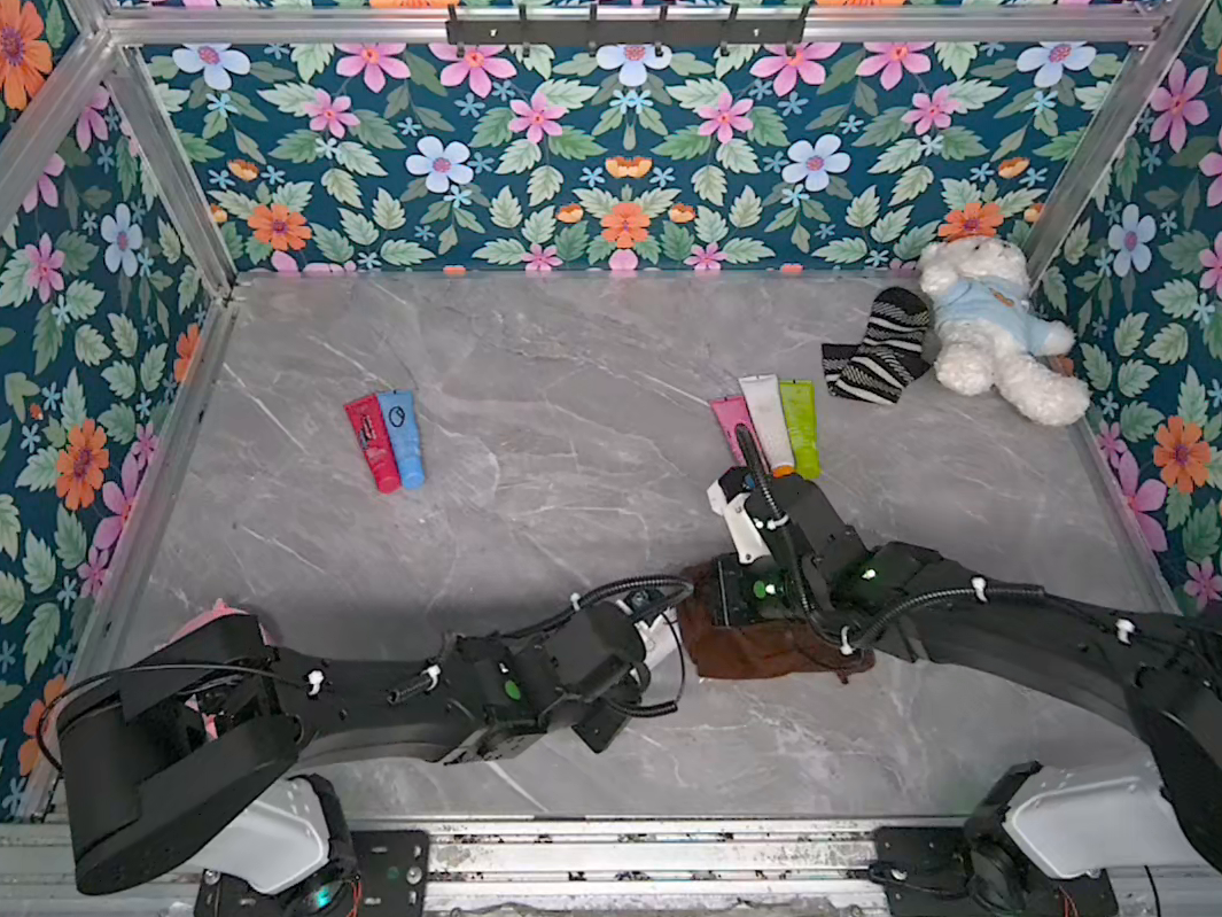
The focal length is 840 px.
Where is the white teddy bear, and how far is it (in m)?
(991, 337), 1.046 m
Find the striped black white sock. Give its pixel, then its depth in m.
(900, 344), 1.118 m
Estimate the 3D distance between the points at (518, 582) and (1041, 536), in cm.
60.8
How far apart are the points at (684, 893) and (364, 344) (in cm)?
74.2
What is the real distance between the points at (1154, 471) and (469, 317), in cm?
87.7
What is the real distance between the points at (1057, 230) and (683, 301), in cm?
51.8
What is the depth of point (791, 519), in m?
0.678
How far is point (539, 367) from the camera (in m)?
1.119
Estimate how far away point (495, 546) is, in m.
0.963
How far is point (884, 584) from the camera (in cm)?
63.4
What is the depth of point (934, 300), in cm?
109.0
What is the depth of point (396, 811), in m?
0.794
